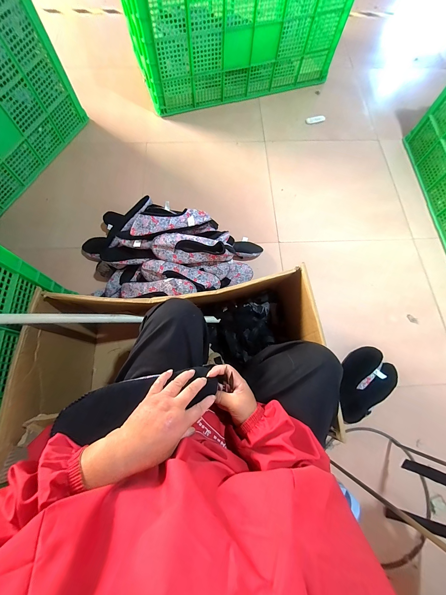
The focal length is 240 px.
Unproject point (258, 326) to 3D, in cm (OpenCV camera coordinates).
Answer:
(12.0, 9.9, 81.2)

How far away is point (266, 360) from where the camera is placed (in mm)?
558

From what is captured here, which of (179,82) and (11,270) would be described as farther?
(179,82)

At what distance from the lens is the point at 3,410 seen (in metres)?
0.546

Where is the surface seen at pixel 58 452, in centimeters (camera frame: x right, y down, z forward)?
(-22.1, 20.7, 32.2)

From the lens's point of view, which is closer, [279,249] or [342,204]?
[279,249]

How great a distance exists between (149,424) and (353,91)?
6.354 ft

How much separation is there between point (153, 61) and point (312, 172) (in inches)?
34.64

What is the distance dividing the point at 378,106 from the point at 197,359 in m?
1.811

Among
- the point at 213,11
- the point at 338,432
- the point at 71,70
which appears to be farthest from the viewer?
the point at 71,70

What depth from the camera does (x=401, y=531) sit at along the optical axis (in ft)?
2.352

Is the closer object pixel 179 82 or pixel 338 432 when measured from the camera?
pixel 338 432

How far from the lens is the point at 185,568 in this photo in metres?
0.205

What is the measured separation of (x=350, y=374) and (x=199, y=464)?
65.5cm

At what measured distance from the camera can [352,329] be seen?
979 mm

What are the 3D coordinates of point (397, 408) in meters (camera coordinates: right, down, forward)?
(0.639, 0.406, 0.879)

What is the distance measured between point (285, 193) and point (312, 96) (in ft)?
2.387

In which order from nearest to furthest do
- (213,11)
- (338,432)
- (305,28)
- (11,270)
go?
(338,432) → (11,270) → (213,11) → (305,28)

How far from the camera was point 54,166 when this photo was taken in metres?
1.130

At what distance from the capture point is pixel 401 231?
1.081 meters

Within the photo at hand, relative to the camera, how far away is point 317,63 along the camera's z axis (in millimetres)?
1311

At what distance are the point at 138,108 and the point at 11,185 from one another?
2.424 feet

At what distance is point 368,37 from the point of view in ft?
5.393
